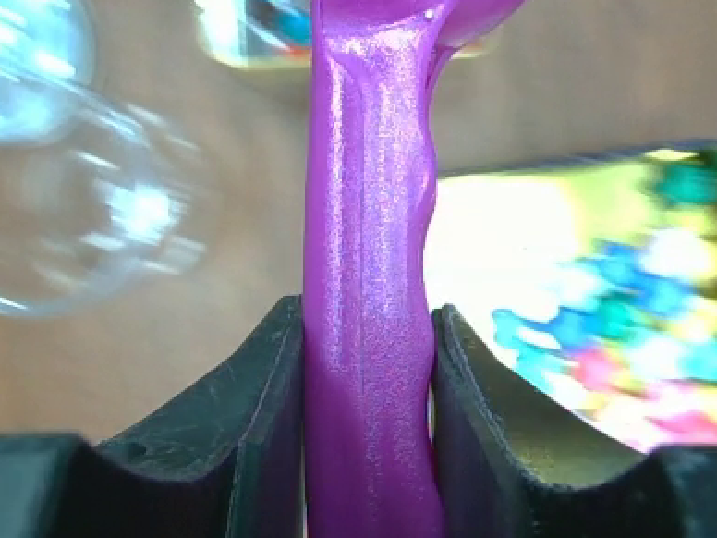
Estimate depth: pixel [379, 302]. I need it in centimetres.
The distance from the camera to pixel [379, 302] is 12.1 cm.

How far apart, point to point, are pixel [403, 52] and pixel [283, 464] in centimetres?
Pixel [283, 464] lies at a distance from pixel [403, 52] of about 7.6 cm.

Depth to pixel [403, 52], please. I need it in centimetres.
The distance between the lens and pixel [403, 52] is 12.9 cm.

